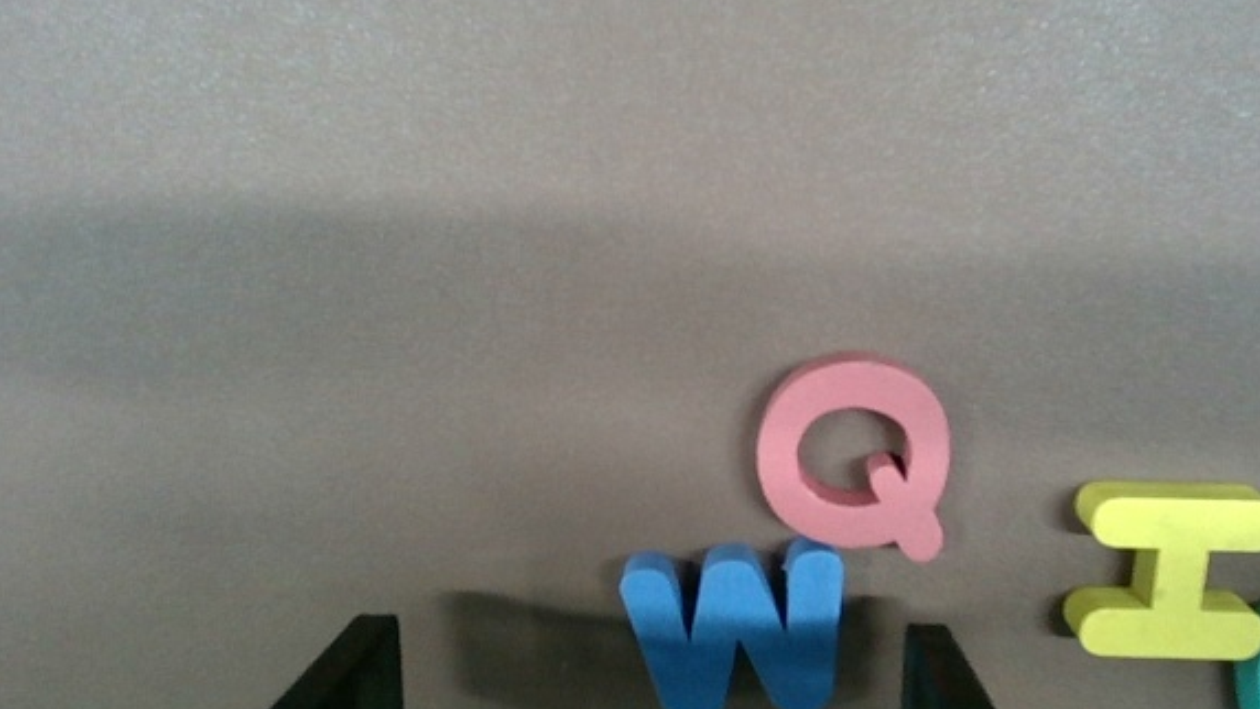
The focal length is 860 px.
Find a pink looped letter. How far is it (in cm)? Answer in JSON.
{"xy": [884, 514], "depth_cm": 14.5}
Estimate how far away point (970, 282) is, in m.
0.143
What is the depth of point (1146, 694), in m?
0.157
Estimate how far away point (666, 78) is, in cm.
13.7
